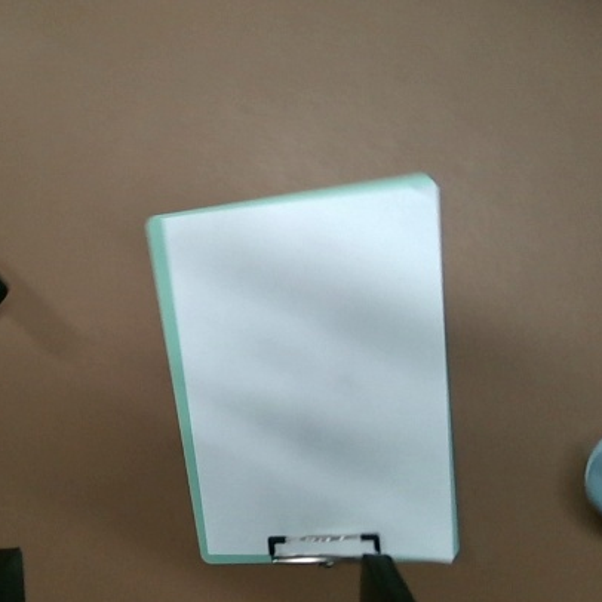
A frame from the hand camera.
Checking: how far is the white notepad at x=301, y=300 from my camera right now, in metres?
The depth is 0.454 m.

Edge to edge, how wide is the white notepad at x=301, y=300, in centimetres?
About 22.0 cm.

